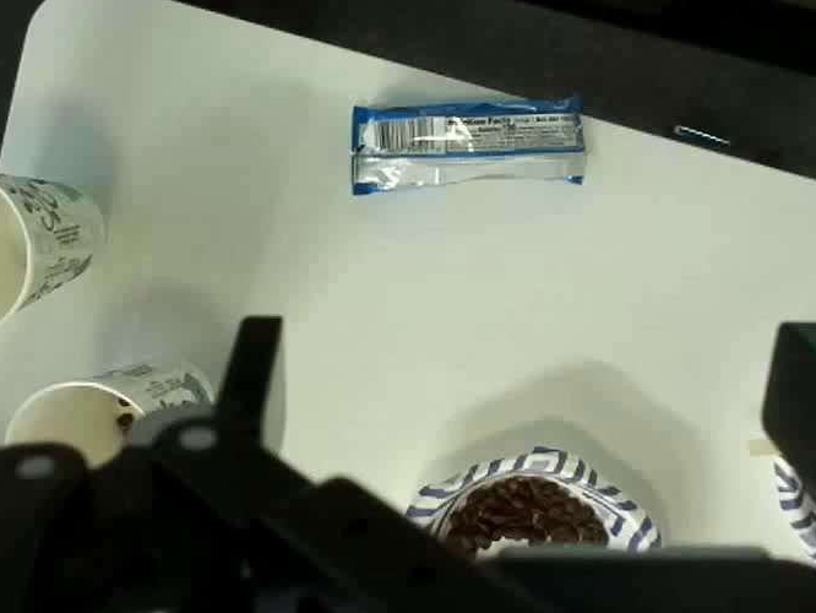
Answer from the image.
Q1. Before I go further, how long is the packet?
[1] 132 cm
[2] 13 cm
[3] 28 cm
[4] 61 cm
A1. 2

Q2. What's the grasp width for the packet?
[1] 6 cm
[2] 4 cm
A2. 2

